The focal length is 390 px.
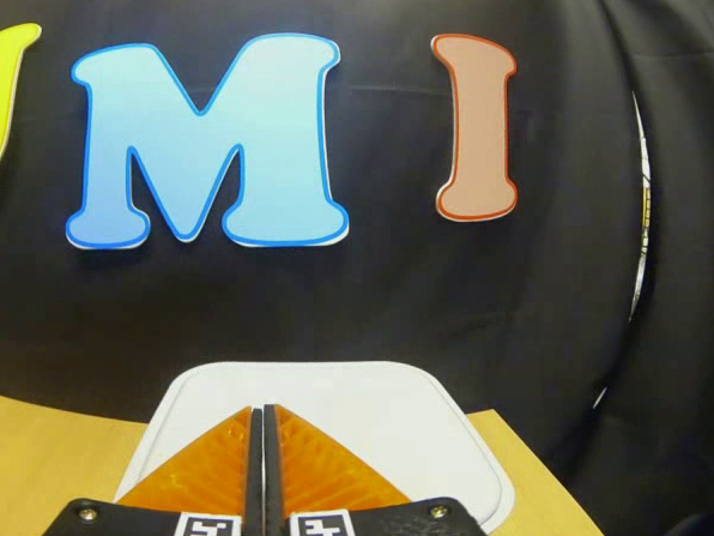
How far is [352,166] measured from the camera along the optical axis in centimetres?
43.4

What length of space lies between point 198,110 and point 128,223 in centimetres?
17.0

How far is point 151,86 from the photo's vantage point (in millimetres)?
348

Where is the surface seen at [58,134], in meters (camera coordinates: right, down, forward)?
(-0.358, -0.188, 0.337)

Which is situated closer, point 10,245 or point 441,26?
point 10,245

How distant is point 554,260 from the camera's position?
564mm

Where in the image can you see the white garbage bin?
[365, 414]

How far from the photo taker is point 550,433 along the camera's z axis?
25.13 inches

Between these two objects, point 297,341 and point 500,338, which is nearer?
point 297,341

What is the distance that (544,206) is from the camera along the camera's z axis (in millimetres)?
540

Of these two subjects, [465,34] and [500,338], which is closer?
[465,34]

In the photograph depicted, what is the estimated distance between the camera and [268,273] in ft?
1.452

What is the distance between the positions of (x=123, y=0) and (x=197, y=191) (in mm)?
340

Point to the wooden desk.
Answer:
(5,475)

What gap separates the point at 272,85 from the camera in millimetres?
381

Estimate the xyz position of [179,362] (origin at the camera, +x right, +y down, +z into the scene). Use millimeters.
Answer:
(-230, 148, 456)

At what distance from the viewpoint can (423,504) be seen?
72 mm

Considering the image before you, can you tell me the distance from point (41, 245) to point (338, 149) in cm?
40.5

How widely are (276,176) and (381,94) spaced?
0.178 metres
